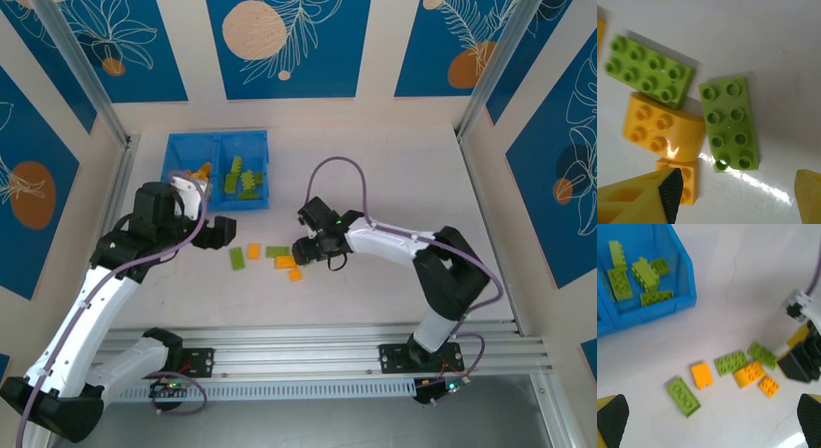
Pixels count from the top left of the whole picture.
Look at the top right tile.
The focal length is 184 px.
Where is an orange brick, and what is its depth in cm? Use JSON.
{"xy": [661, 132], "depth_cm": 12.6}
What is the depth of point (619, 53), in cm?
13.4
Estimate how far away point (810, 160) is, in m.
0.12
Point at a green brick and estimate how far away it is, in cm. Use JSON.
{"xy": [729, 123], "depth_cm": 12.4}
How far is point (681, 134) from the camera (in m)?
0.13
